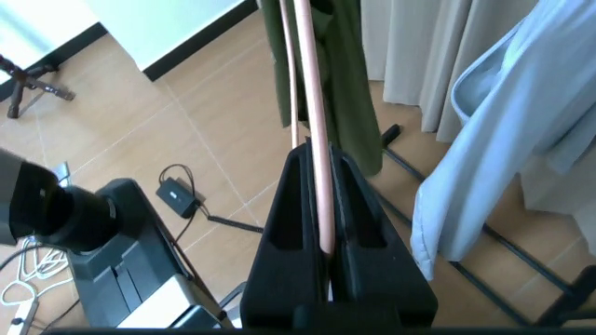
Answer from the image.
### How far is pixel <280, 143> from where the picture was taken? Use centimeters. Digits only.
132.9

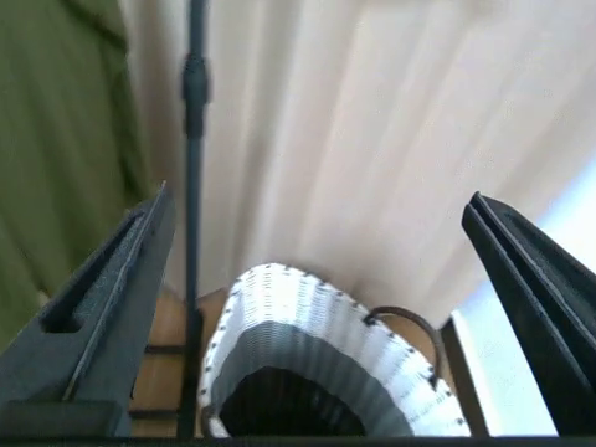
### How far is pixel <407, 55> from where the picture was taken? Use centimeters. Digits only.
63.0

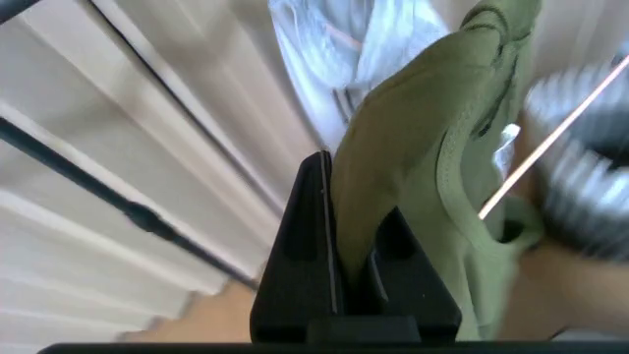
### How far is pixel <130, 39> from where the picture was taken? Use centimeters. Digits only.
55.1

